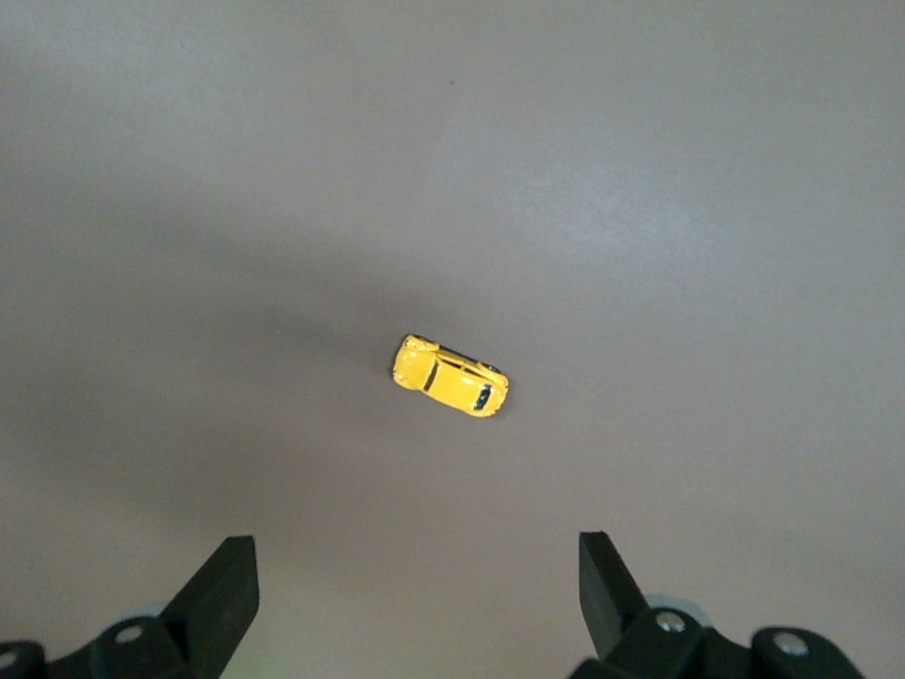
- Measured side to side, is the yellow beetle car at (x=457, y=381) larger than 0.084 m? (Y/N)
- N
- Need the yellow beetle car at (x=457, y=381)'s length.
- I'd guess 0.103 m.
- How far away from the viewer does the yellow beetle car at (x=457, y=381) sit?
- It's 0.475 m away.
